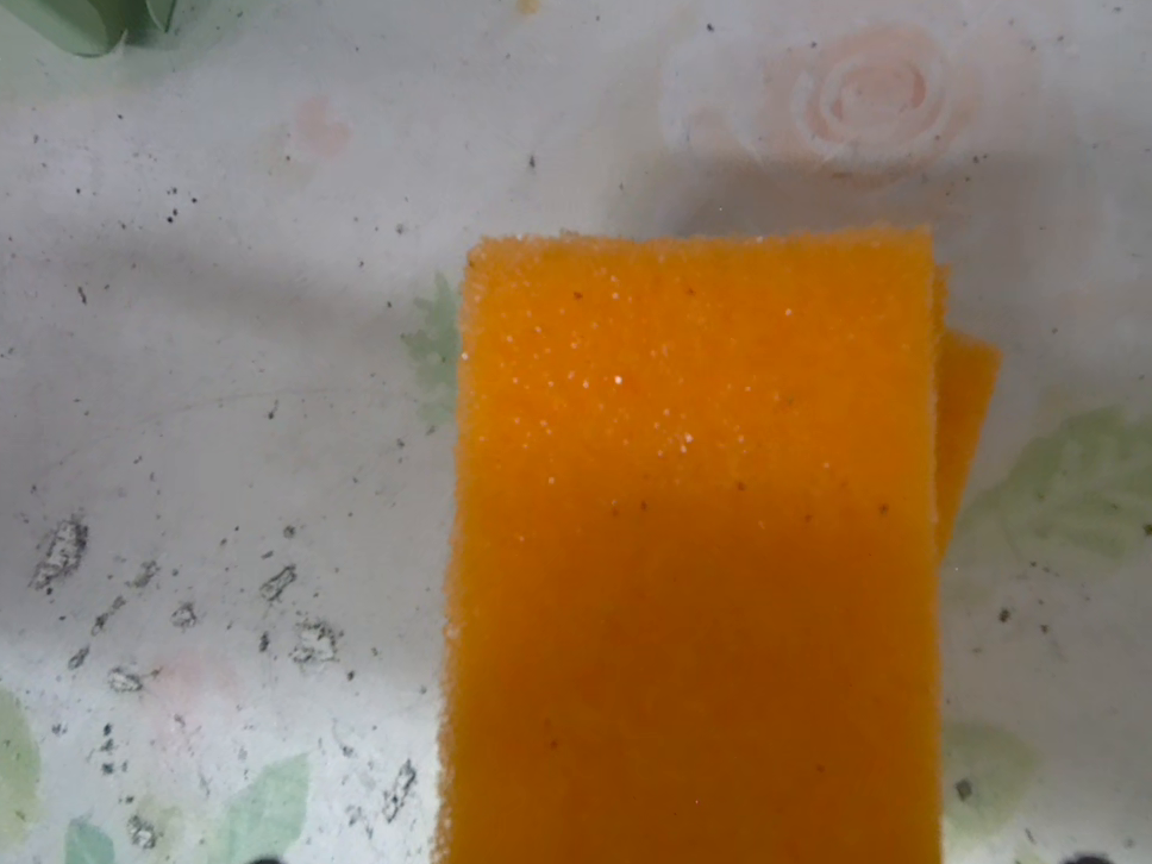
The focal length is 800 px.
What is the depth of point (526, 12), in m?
0.20
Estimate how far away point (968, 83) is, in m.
0.18
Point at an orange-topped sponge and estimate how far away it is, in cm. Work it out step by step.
Position in the image: (692, 715)
Endpoints: (449, 674), (938, 674)
Apparent size = 938 - 449 = 489 px
Real size ~ 6.7 cm
Distance = focal length * real size / apparent size = 800 * 6.7 / 489 = 11.0 cm
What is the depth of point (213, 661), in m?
0.19
